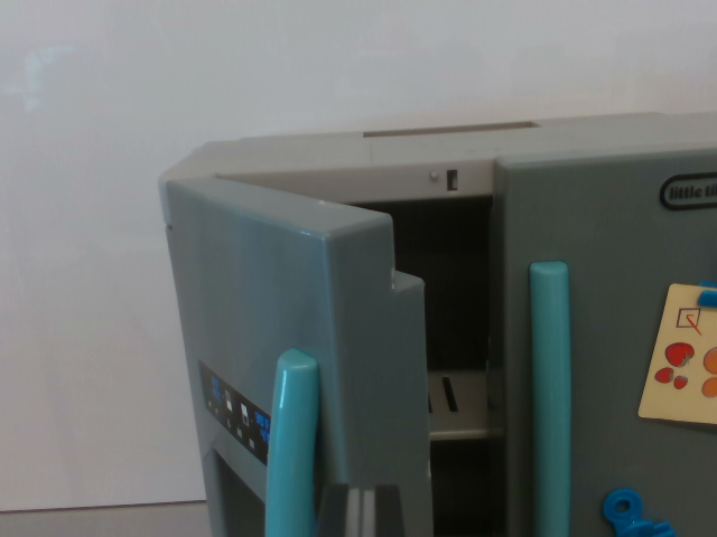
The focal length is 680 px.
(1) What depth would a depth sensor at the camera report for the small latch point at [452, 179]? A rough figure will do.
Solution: Approx. 0.36m
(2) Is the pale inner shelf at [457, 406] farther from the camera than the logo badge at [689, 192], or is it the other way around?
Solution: The pale inner shelf
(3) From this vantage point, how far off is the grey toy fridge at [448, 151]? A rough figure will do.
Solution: Approx. 0.39m
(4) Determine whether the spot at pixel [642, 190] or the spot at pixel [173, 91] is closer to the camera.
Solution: The spot at pixel [642, 190]
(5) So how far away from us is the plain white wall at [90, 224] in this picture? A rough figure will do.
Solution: Approx. 0.58m
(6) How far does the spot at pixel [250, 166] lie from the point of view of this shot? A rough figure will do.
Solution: Approx. 0.39m
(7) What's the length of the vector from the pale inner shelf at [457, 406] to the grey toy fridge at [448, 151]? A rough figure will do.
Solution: Approx. 0.16m
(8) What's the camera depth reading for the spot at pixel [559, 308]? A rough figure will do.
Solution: Approx. 0.34m
